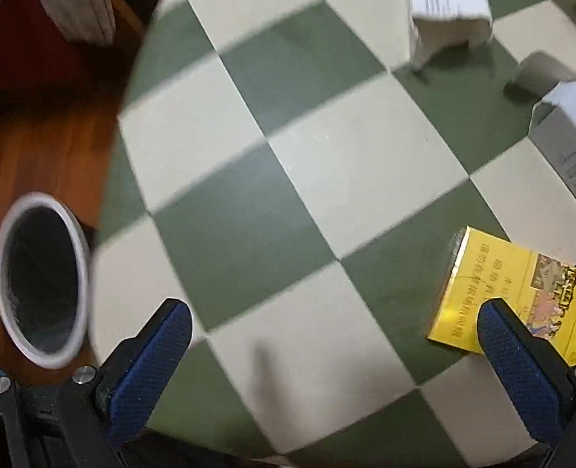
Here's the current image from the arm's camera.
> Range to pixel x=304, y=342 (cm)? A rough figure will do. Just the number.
16
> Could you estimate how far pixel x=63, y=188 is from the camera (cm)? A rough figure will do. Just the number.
75
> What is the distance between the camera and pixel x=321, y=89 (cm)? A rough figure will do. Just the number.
18
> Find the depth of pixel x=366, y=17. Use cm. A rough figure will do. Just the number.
18
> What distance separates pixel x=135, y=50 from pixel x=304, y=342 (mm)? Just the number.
863
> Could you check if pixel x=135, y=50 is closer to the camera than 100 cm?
Yes
